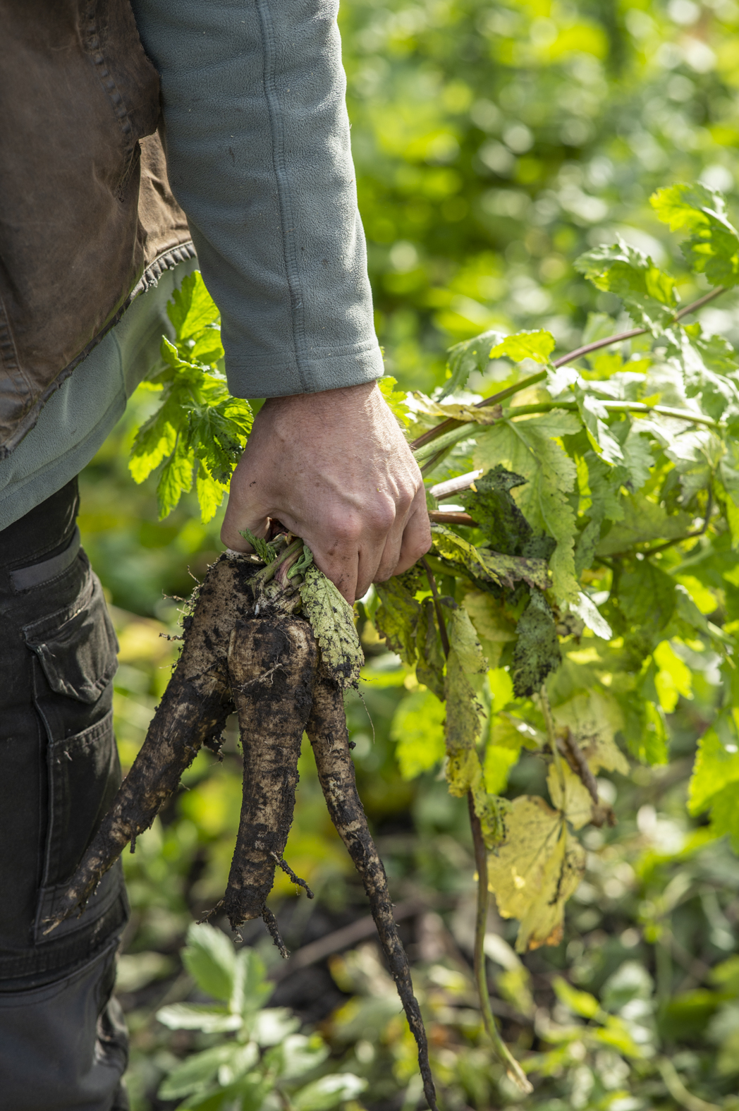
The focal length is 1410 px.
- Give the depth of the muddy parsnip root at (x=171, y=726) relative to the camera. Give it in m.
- 0.788 metres
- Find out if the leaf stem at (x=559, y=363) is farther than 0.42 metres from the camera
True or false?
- true
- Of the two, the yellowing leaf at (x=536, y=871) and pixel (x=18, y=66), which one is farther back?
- the yellowing leaf at (x=536, y=871)
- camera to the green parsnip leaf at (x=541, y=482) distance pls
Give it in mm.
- 805 millimetres
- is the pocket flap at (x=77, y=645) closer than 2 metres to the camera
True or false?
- true
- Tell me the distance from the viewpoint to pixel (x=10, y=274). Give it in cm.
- 67.5 centimetres
